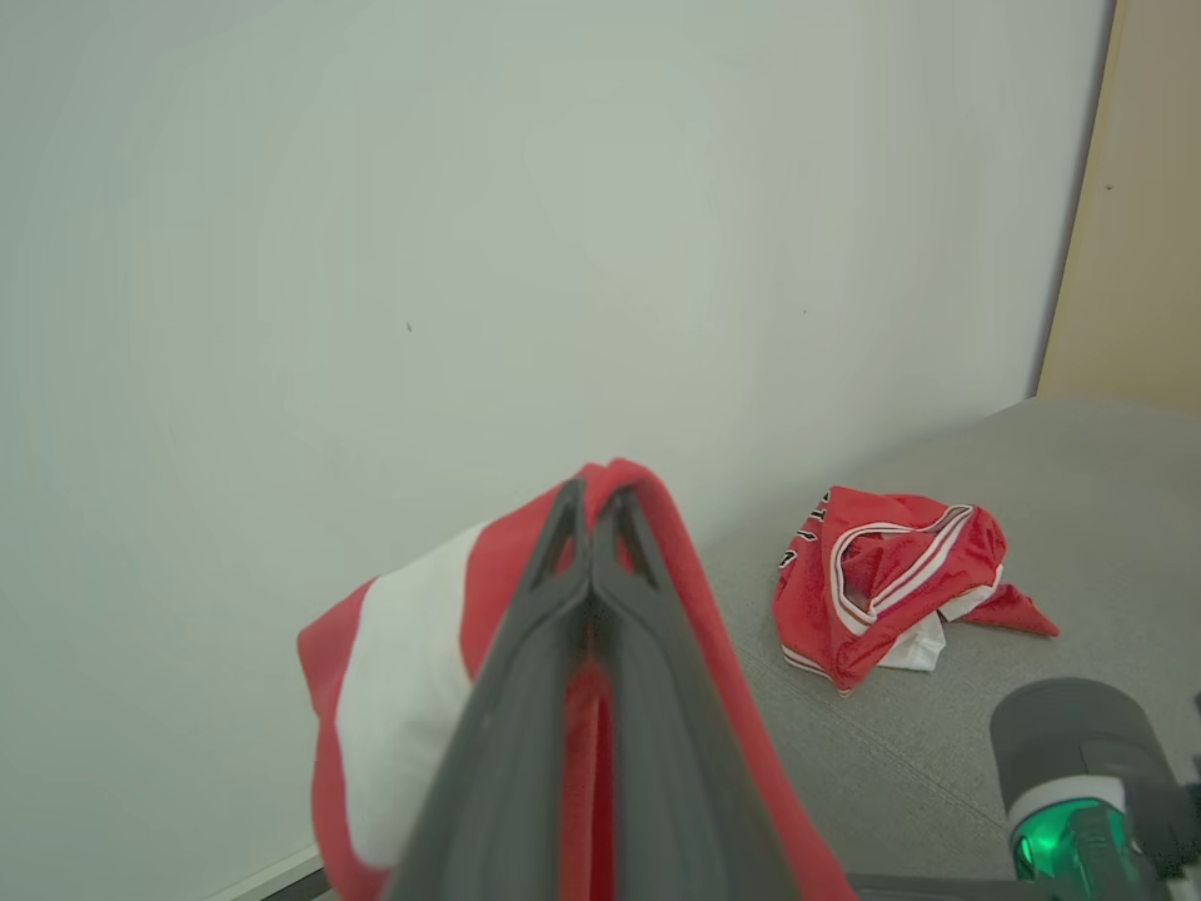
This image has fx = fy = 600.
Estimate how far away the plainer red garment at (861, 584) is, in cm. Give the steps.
True size ≈ 20.0 cm
Endpoints: (773, 609), (1005, 544)
Size in the image = sqrt((1005 - 773)^2 + (609 - 544)^2) = 241 px
Depth = focal length * true size / size in the image = 600 * 20.0 / 241 = 49.8 cm
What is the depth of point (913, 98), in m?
0.82
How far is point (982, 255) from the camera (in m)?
1.10
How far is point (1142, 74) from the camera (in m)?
0.97
